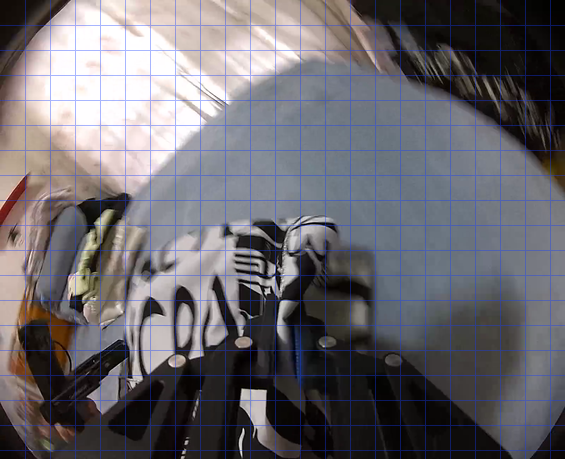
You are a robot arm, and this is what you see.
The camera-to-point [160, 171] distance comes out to one hundred two centimetres.
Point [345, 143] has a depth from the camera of twenty-five centimetres.
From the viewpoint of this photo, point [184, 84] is eighty-four centimetres away.
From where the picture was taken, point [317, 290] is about sixteen centimetres away.
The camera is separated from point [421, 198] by sixteen centimetres.
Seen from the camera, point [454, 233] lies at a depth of thirteen centimetres.
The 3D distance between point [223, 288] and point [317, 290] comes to seven centimetres.
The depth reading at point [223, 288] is seventeen centimetres.
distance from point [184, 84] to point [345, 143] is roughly one hundred twelve centimetres
